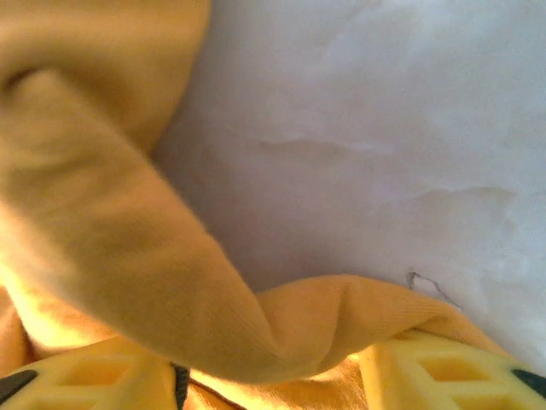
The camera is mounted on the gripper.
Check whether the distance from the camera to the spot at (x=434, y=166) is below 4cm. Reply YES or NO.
NO
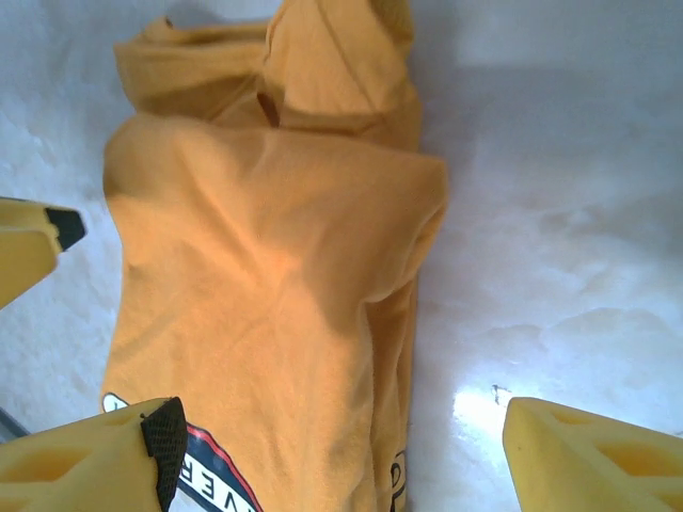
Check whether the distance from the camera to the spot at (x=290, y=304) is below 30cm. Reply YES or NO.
YES
